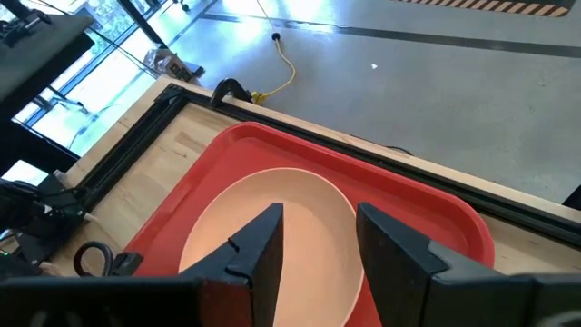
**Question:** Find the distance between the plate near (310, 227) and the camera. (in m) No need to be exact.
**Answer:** About 0.4 m.

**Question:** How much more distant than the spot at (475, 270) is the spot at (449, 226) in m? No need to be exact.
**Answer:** About 0.3 m.

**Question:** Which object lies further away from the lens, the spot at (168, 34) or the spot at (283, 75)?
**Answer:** The spot at (168, 34).

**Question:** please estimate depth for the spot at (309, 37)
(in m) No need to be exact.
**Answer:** About 2.2 m.

